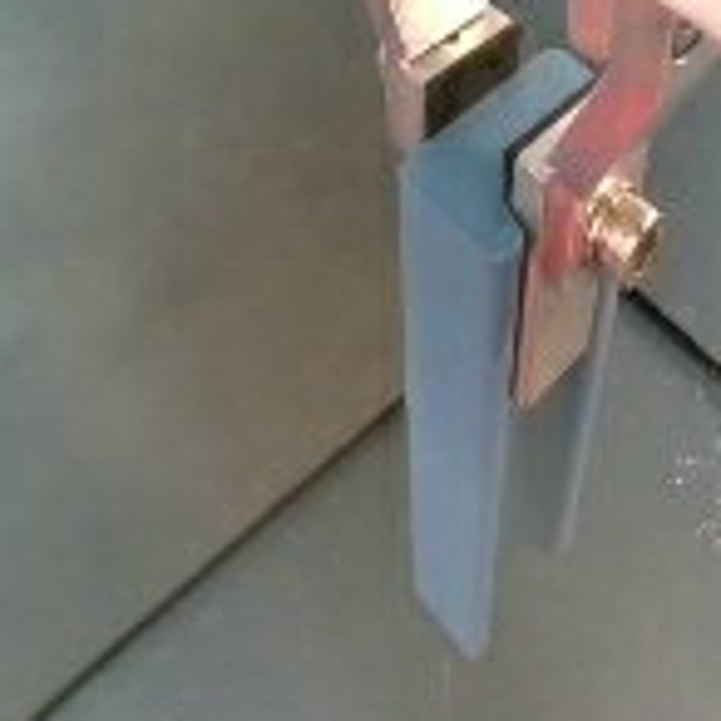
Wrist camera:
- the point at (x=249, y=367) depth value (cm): 33
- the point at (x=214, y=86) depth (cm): 32
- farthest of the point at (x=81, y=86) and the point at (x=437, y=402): point at (x=81, y=86)
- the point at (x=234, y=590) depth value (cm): 32
